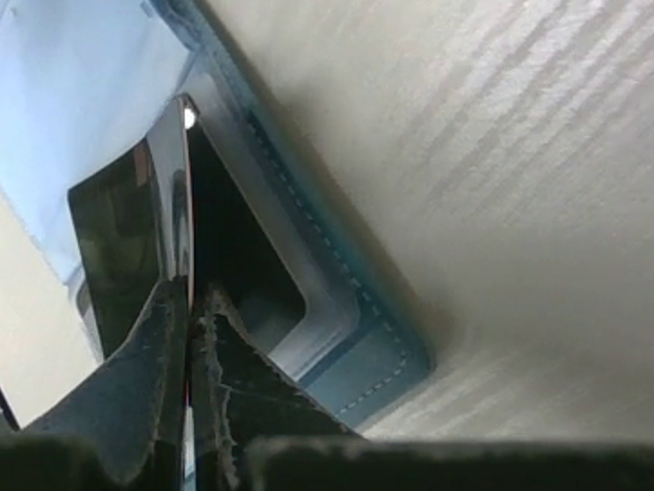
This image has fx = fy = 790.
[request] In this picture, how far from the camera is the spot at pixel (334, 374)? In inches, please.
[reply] Maybe 6.0 inches.
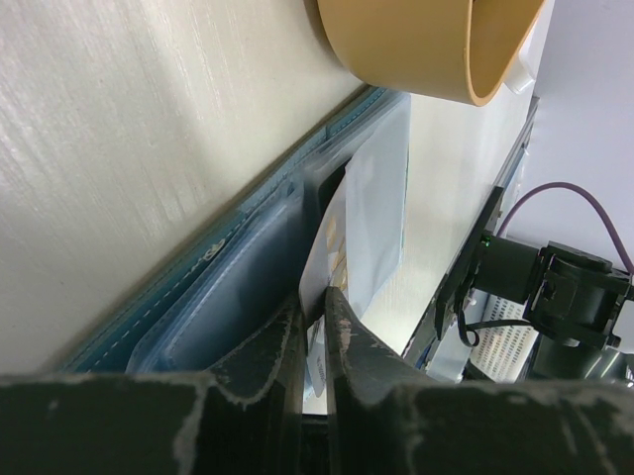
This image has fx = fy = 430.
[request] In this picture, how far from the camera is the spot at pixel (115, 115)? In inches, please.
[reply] Maybe 3.0 inches.
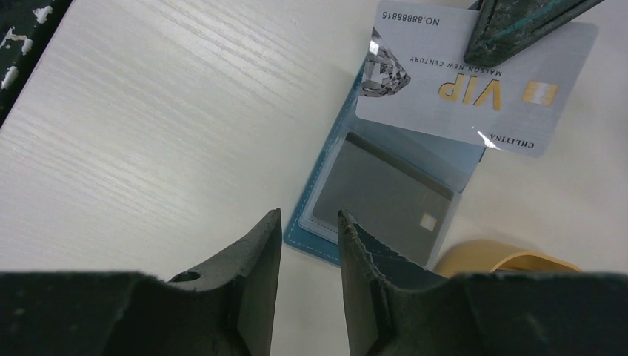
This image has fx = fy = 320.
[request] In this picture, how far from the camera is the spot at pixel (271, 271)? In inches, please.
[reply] Maybe 4.2 inches.
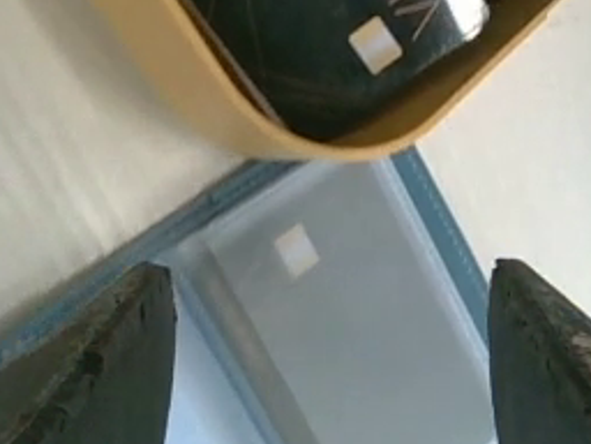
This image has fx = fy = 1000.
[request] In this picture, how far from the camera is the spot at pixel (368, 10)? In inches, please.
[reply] Maybe 8.8 inches.
